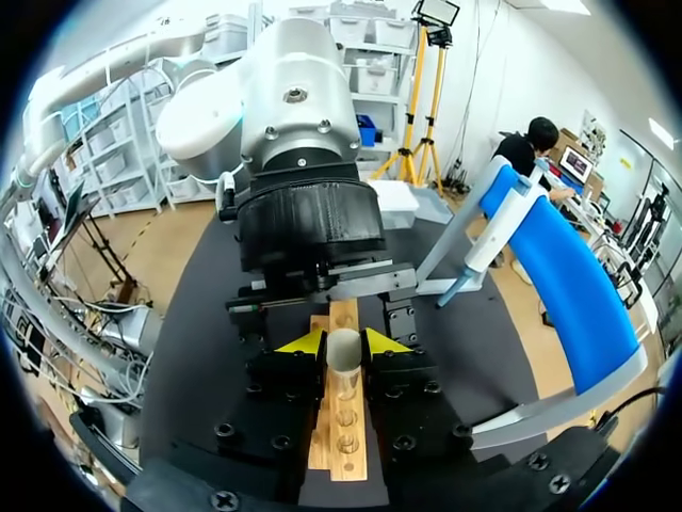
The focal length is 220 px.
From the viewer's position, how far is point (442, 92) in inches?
67.34

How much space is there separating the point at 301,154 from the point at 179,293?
0.421 meters

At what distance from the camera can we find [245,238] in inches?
3.26

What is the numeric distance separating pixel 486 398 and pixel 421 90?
2.345 m

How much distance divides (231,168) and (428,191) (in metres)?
0.557

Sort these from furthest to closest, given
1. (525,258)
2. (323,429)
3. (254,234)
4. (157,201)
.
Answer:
(157,201), (323,429), (525,258), (254,234)

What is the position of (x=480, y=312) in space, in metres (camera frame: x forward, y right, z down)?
(0.365, 0.259, 0.121)

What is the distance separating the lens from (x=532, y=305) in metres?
1.219

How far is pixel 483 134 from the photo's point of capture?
2.010m

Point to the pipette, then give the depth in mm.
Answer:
[486, 251], 209 mm

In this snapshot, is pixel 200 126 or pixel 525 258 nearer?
pixel 200 126

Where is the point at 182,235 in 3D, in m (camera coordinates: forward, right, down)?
(1.618, -1.446, -0.124)

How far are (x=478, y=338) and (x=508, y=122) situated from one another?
9.373 ft

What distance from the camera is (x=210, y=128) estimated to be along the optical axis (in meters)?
0.161

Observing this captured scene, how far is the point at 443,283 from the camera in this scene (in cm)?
40.2

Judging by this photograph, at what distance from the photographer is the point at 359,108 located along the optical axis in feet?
6.254

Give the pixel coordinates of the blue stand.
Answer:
(566, 278)

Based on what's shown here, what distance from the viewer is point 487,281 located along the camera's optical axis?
41.8cm

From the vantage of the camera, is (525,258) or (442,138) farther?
(442,138)
